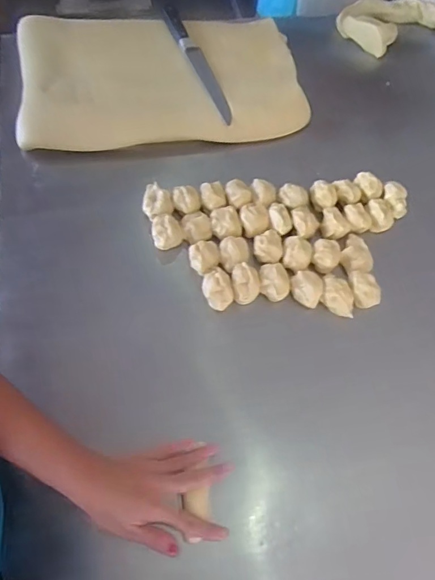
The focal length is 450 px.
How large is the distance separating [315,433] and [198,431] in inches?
6.08

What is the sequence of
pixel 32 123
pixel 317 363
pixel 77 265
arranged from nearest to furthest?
pixel 317 363, pixel 77 265, pixel 32 123

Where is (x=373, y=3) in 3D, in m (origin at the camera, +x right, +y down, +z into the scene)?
(0.353, -0.648, 1.020)

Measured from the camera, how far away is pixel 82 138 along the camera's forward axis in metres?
0.851

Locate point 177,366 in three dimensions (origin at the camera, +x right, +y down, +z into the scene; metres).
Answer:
(-0.058, 0.109, 0.648)

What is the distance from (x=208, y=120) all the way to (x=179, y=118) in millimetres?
52

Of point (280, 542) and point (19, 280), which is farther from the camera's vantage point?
point (19, 280)

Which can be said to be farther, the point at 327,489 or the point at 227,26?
the point at 227,26

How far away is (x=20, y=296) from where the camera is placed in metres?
0.669

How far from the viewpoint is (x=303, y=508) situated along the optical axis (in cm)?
54.5

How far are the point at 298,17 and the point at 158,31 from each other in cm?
34.9

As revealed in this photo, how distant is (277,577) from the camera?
0.515 m

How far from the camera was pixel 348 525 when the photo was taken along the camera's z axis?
0.530 m

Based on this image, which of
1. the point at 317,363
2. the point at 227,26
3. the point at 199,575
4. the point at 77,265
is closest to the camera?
the point at 199,575

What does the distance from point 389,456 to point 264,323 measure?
23.7cm

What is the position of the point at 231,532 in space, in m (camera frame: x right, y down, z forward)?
(0.017, 0.289, 0.539)

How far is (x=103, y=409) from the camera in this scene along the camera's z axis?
2.032 feet

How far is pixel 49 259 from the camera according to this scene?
2.289ft

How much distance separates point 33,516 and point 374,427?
42.6 centimetres

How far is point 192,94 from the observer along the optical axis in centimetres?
79.5

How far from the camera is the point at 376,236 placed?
75.4 cm

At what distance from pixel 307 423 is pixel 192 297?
0.243 m

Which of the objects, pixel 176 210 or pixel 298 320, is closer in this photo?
pixel 298 320
